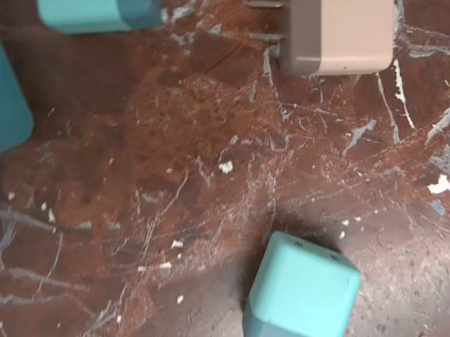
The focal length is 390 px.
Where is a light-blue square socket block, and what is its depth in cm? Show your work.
Location: (305, 285)
Edges: (252, 284), (348, 319)
Span in the image = √((348 - 252)² + (319 - 284)²) = 102 px
Actual span ≈ 4.3 cm
Distance from the camera = focal length · actual span / span in the image = 390 · 4.3 / 102 = 16.4 cm
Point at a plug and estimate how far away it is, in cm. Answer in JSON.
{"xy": [336, 4], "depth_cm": 16.1}
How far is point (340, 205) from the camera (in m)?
0.194
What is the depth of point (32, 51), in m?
0.182
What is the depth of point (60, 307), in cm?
18.9
